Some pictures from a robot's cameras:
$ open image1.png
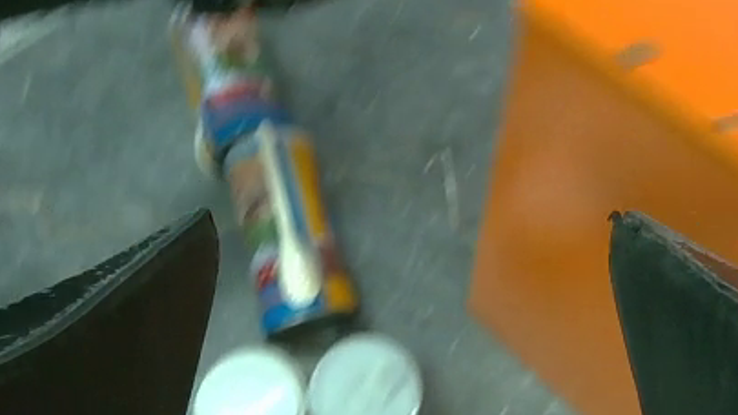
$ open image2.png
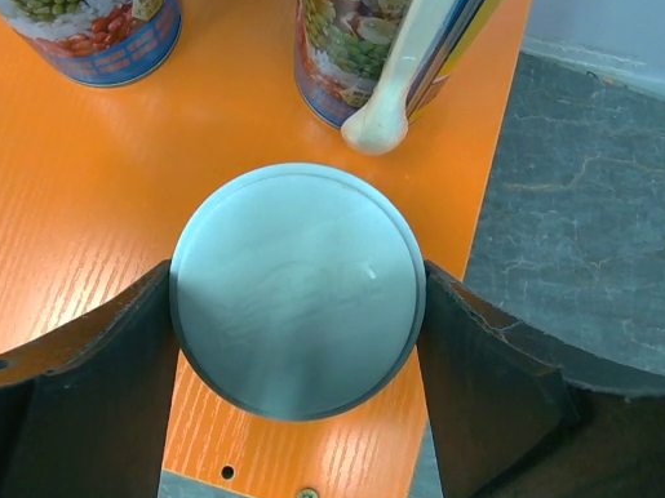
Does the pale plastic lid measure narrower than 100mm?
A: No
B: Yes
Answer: B
